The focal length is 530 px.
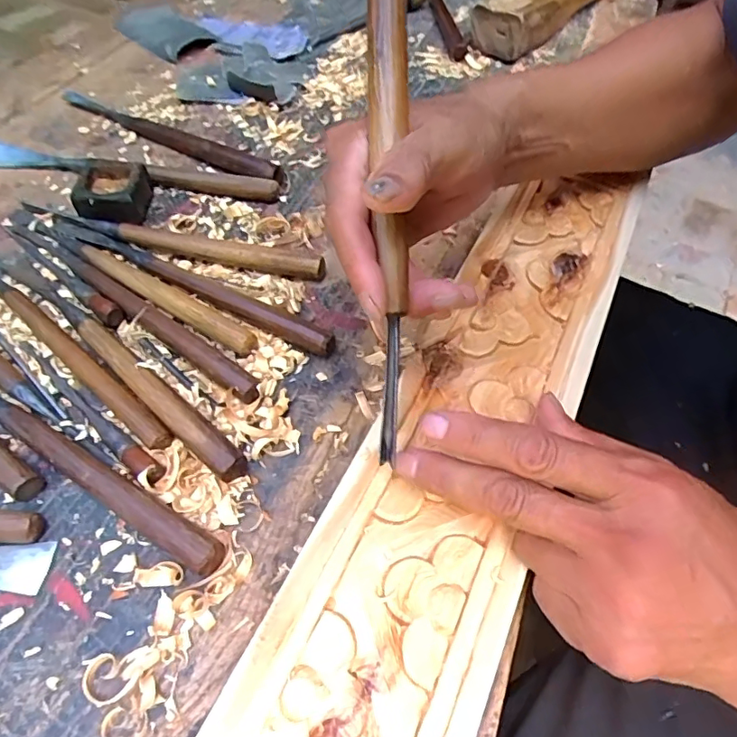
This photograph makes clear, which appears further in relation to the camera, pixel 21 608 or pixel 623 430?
pixel 623 430

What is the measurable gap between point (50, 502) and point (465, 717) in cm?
23.7

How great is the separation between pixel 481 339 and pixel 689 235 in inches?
42.49

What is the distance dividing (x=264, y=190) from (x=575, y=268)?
0.250 m

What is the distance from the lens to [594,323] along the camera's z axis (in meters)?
0.332

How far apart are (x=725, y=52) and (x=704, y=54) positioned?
0.015 meters

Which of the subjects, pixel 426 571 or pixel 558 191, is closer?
pixel 426 571

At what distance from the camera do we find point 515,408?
0.293 meters

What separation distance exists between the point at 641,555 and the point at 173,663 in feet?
0.678

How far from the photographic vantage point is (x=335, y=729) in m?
0.204

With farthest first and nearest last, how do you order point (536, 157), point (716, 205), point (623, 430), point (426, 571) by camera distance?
point (716, 205)
point (623, 430)
point (536, 157)
point (426, 571)

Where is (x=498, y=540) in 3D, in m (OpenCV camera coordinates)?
(0.062, 0.082, 0.249)

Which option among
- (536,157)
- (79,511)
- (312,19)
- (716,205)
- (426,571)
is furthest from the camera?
(716,205)

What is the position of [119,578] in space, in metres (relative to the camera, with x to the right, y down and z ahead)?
(-0.124, 0.105, 0.266)

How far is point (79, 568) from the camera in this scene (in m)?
0.269

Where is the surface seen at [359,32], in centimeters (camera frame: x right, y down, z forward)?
(-1.0, -39.4, 63.1)

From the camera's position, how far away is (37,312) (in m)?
0.357

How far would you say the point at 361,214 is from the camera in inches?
9.60

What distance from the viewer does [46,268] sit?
391mm

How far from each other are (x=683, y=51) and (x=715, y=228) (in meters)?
0.984

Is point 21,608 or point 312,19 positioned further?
point 312,19

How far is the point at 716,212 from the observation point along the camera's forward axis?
3.922ft

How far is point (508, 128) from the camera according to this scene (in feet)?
0.968
